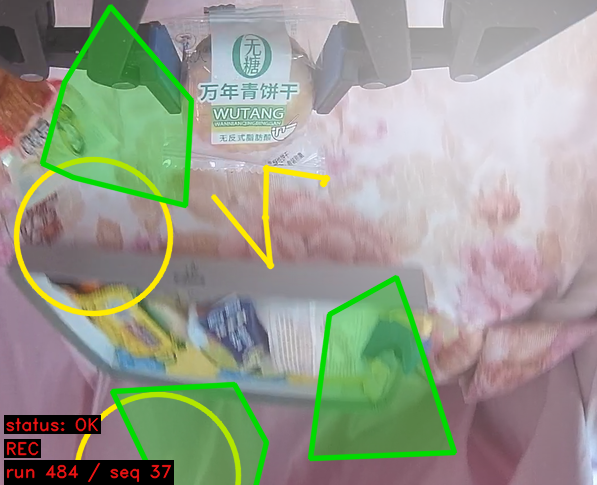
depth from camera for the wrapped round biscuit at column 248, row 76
It's roughly 118 millimetres from the lens.
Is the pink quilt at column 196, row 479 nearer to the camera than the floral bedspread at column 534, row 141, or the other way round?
The floral bedspread is nearer the lens.
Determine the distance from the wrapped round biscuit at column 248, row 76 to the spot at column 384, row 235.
Around 232 millimetres.
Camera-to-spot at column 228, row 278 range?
Roughly 287 millimetres.
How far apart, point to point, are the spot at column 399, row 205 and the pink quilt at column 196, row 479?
Best guess: 396 millimetres.
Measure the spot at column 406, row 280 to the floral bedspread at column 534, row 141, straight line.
Estimated: 130 millimetres.
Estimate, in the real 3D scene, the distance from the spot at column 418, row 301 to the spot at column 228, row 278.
approx 129 millimetres
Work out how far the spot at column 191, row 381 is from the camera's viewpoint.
About 486 millimetres from the camera.
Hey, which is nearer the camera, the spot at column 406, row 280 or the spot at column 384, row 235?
It's the spot at column 406, row 280.
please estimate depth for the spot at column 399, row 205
314 millimetres.
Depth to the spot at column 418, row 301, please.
Looks like 272 millimetres.
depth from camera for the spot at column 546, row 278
Its depth is about 322 millimetres.
